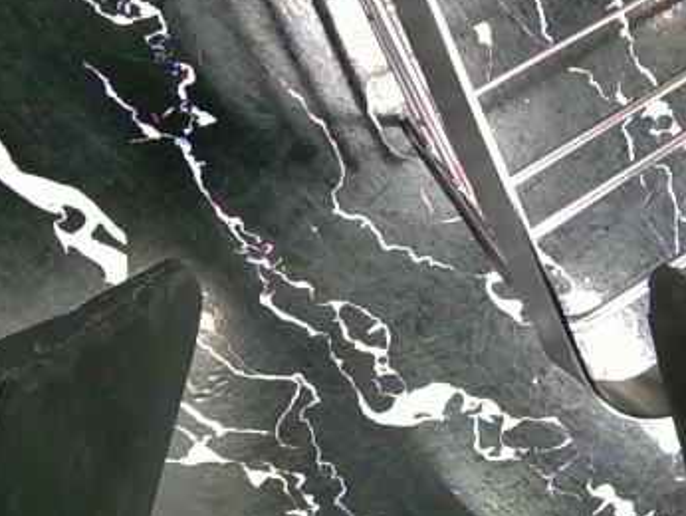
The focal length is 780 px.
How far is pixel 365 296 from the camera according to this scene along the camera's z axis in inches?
9.45

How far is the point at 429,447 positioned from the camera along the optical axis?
268 mm

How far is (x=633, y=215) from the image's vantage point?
26.1 cm

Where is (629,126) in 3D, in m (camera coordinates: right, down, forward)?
(0.096, -0.044, 0.247)

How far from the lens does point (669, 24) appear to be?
238 mm

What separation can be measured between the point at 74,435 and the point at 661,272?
4.15 inches

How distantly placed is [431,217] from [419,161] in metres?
0.018

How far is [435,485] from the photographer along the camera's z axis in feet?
0.901

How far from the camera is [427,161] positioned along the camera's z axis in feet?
0.753

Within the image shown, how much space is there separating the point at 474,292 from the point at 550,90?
70mm

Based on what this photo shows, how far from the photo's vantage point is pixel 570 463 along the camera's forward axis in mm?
291

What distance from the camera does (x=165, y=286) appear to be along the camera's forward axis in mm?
135

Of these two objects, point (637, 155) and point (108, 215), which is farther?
point (637, 155)

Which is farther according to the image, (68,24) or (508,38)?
(508,38)

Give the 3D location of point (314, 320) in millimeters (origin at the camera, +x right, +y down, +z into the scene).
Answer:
(-8, 18, 238)

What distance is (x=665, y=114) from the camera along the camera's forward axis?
0.820ft

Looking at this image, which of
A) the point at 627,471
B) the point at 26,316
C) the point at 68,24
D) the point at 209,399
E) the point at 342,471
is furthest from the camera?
the point at 627,471

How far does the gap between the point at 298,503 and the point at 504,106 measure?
142 millimetres

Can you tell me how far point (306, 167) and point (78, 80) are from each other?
0.206ft

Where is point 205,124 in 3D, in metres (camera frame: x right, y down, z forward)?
(-0.036, -0.036, 0.208)

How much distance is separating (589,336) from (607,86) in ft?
0.296

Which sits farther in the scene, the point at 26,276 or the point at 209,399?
the point at 209,399

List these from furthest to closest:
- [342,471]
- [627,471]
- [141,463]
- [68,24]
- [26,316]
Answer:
[627,471] → [342,471] → [26,316] → [68,24] → [141,463]
